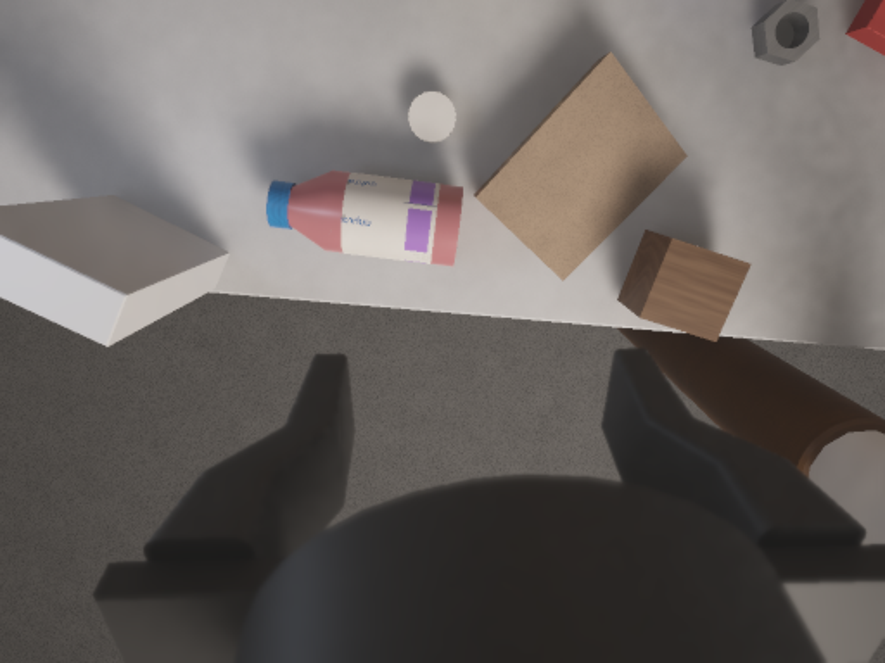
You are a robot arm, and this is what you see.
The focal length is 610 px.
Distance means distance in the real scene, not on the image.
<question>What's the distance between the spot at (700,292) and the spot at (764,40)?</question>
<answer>16.1cm.</answer>
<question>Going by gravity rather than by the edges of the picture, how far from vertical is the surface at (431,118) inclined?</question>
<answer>90 deg.</answer>
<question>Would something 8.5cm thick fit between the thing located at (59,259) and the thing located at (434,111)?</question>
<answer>Yes.</answer>
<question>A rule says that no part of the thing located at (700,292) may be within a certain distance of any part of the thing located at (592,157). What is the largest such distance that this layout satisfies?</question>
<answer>1.5cm.</answer>
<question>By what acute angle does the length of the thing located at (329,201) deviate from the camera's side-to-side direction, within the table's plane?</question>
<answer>7 deg.</answer>
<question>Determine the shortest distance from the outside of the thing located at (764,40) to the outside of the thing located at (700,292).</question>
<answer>12.4cm.</answer>
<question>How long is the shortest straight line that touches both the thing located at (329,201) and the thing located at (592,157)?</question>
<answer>0.8cm.</answer>
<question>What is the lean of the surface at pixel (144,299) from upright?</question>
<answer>0 deg.</answer>
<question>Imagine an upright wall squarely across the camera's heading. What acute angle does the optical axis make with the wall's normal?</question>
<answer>75 deg.</answer>
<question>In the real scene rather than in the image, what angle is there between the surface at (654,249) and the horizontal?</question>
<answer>90 deg.</answer>
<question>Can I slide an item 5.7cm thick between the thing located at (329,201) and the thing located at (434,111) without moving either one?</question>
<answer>No.</answer>
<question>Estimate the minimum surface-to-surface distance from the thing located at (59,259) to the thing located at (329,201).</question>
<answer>4.3cm.</answer>
